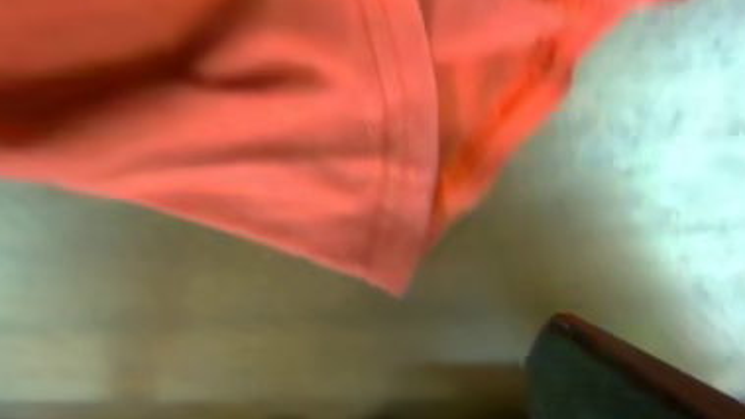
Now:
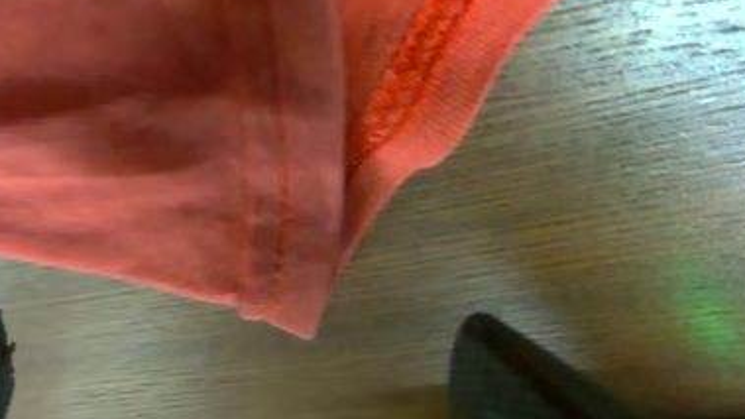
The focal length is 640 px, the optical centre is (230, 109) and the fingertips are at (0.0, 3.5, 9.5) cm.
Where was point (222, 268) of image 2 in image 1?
[357, 251]
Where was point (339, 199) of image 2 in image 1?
[424, 219]
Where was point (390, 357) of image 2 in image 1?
[432, 336]
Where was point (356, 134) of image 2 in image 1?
[437, 187]
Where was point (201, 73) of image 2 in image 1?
[371, 147]
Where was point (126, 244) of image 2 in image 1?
[304, 237]
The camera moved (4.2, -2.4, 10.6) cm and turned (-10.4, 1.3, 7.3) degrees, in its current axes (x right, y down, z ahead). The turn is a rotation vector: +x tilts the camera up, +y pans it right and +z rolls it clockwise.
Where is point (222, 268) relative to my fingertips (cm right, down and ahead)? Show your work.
In image 1: (357, 251)
Lens distortion: small
With the camera's turn undone = (357, 251) rotated by (10.4, -1.3, -7.3) degrees = (349, 117)
Shift in y = 117 - 268 = -151 px
Pixels from centre = 117 - 109 = 8 px
Depth = (focal length * move down - pixels from centre * move ahead) / shift = (640 * (-2.4) - 8 * 10.6) / (-151) = (-1536 - 84.8) / (-151) = -1620.8 / (-151) = 10.7 cm
Right of the camera = (x - centre x) * depth / focal length = (222 - 230) * 10.7 / 640 = -0.1 cm
Down from the camera = (y - centre y) * depth / focal length = (268 - 109) * 10.7 / 640 = 2.7 cm
From the fingertips = (right, down, depth) - fingertips = (-0.1, 2.7, 10.7) - (0.0, 3.5, 9.5) = (-0.1, -0.8, 1.2) cm
Would the fingertips close on that exact spot? maybe
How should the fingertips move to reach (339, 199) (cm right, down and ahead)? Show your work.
In image 1: (424, 219)
Lens distortion: small
With the camera's turn undone = (424, 219) rotated by (10.4, -1.3, -7.3) degrees = (411, 78)
Shift in y = 78 - 199 = -121 px
Pixels from centre = 78 - 109 = -31 px
Depth = (focal length * move down - pixels from centre * move ahead) / shift = (640 * (-2.4) - (-31) * 10.6) / (-121) = (-1536 - (-328.6)) / (-121) = -1207.4 / (-121) = 10.0 cm
Right of the camera = (x - centre x) * depth / focal length = (339 - 230) * 10.0 / 640 = 1.7 cm
Down from the camera = (y - centre y) * depth / focal length = (199 - 109) * 10.0 / 640 = 1.4 cm
From the fingertips = (right, down, depth) - fingertips = (1.7, 1.4, 10.0) - (0.0, 3.5, 9.5) = (1.7, -2.1, 0.5) cm
Would the fingertips close on that exact spot? maybe
